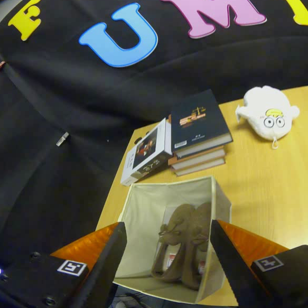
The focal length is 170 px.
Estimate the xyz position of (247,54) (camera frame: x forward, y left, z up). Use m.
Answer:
(0.530, -0.377, 0.481)

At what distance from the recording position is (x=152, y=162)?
0.562 m

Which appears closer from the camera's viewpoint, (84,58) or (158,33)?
(158,33)

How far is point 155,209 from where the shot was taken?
0.473 m

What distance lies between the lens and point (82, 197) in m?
1.027

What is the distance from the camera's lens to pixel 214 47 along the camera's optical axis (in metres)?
0.549

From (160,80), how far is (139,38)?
250mm

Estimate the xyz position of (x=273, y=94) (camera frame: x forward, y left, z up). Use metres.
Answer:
(0.411, -0.361, 0.212)

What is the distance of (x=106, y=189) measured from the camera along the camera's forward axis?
3.844ft

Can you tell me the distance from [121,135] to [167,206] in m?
0.700

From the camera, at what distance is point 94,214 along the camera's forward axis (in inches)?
40.91

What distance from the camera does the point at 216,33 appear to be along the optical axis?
19.37 inches

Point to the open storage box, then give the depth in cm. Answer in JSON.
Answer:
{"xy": [143, 211], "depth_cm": 43.4}

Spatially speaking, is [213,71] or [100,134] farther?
[100,134]

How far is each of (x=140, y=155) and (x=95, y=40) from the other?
0.651m

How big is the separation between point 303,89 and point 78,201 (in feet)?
4.510

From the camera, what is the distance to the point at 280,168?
0.374 m

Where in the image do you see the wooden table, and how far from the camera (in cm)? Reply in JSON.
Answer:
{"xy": [302, 191], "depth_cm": 29.6}

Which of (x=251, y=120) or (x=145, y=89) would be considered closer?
(x=251, y=120)
